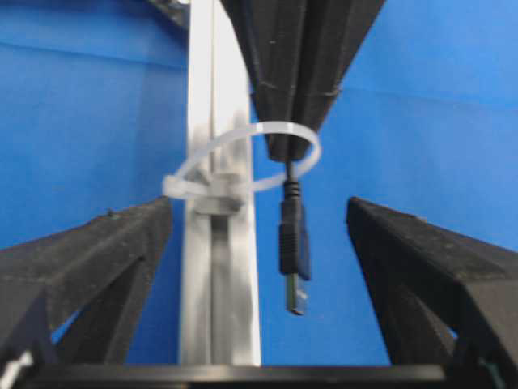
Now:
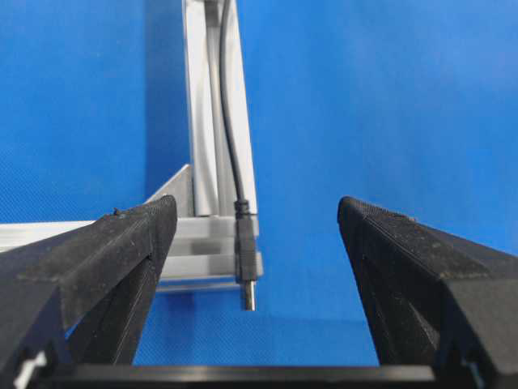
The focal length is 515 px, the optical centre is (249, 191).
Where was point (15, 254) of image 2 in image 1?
on the gripper
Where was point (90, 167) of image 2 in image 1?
out of view
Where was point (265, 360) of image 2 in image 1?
out of view
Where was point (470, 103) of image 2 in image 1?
out of view
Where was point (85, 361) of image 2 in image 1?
on the gripper
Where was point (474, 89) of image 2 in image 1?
out of view
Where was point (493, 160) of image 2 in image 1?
out of view
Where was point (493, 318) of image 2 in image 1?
on the gripper
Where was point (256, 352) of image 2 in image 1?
out of view
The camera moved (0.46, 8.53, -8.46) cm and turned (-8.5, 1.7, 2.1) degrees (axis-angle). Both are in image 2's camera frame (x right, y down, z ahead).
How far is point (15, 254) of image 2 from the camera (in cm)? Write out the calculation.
Same point in image 1: it moves with the camera, so can't triangulate
Depth by eye ~ 9.3 cm
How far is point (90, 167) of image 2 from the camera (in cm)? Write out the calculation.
Same point in image 1: out of view, so can't triangulate
Depth by eye ~ 27.1 cm
